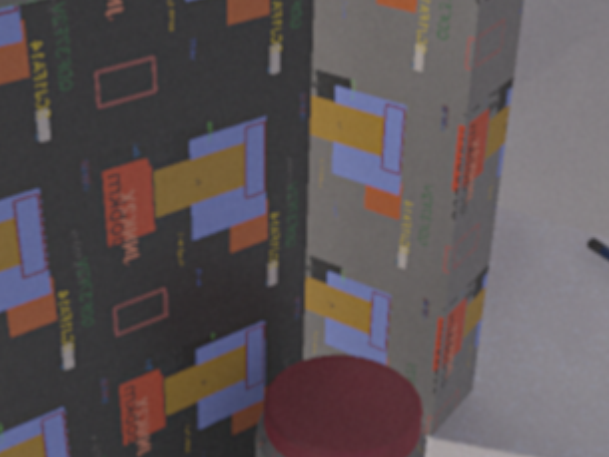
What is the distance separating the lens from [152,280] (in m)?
0.493

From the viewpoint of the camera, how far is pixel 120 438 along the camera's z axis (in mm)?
522

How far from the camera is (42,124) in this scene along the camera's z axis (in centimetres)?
42.3

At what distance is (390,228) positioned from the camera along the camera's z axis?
60.7 centimetres

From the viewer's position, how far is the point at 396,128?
577 mm

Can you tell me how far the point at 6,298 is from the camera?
1.466ft

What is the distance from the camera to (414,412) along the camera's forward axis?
1.706 feet

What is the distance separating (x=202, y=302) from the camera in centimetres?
51.8

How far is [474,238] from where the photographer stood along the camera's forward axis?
0.613 meters
